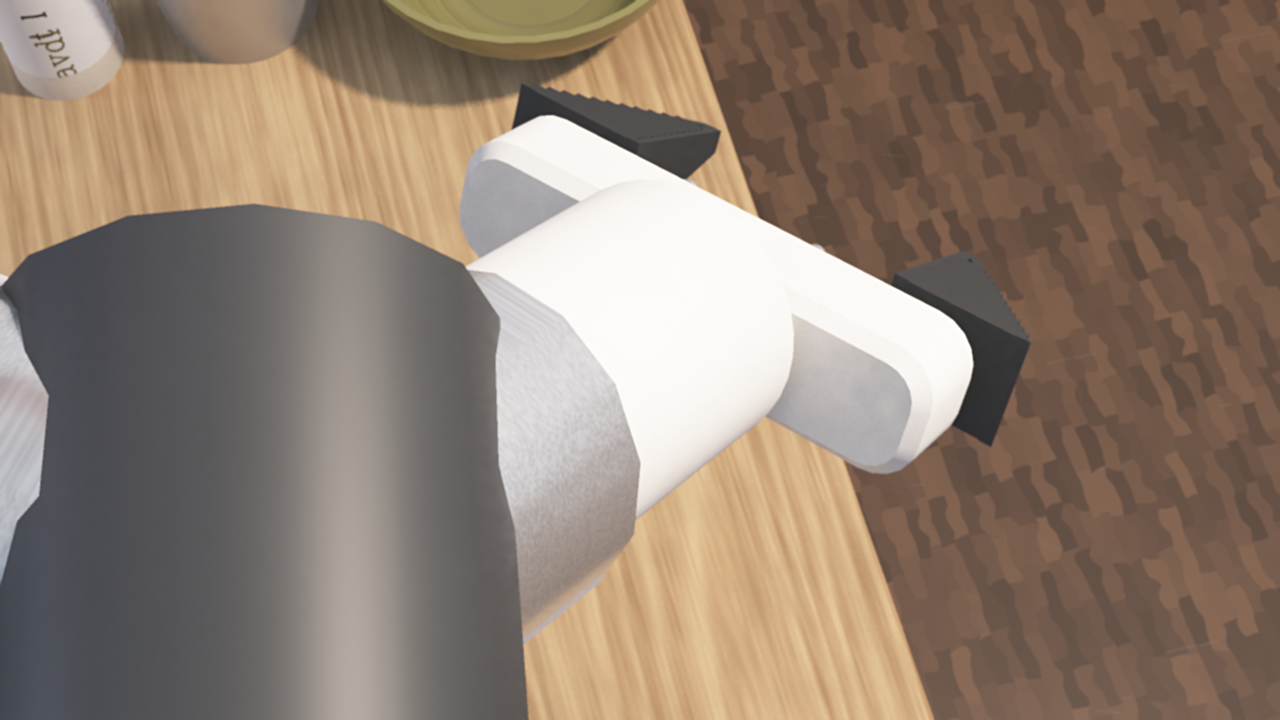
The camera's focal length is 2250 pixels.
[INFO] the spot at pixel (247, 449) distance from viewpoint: 34.4 centimeters
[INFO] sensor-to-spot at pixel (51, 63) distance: 84.1 centimeters
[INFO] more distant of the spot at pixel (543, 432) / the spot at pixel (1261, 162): The spot at pixel (1261, 162)
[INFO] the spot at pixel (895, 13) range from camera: 161.4 centimeters
